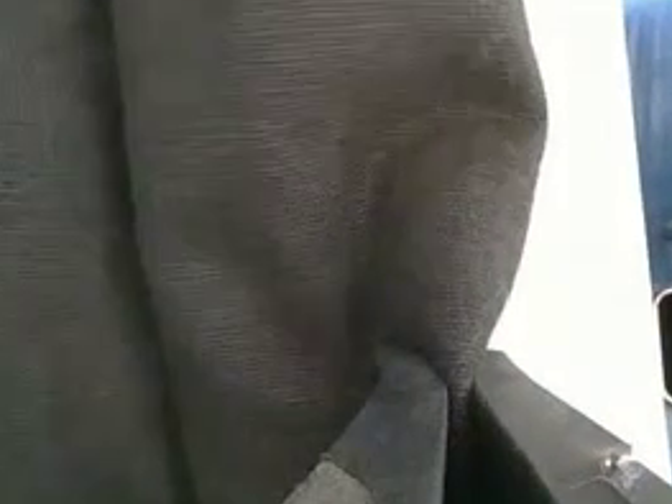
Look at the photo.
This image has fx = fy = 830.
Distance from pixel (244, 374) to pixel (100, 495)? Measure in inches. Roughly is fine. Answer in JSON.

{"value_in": 1}

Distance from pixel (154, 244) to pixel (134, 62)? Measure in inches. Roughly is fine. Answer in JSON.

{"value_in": 1}

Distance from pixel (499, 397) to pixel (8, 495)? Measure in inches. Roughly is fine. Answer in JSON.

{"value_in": 3}

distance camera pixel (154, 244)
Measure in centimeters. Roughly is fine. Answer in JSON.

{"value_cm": 12}

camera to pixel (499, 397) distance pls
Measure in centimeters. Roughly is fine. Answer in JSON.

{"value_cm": 9}

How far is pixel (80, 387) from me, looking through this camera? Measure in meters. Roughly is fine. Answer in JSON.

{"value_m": 0.12}

